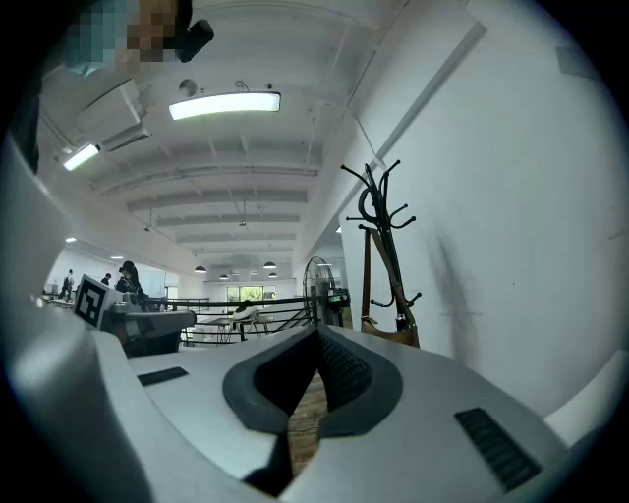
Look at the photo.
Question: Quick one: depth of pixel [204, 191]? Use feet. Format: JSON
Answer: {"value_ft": 10.0}

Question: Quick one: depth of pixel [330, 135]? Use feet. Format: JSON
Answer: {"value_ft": 6.7}

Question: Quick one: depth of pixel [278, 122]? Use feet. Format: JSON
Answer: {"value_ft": 6.1}

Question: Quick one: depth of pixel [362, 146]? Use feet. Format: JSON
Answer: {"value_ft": 4.2}

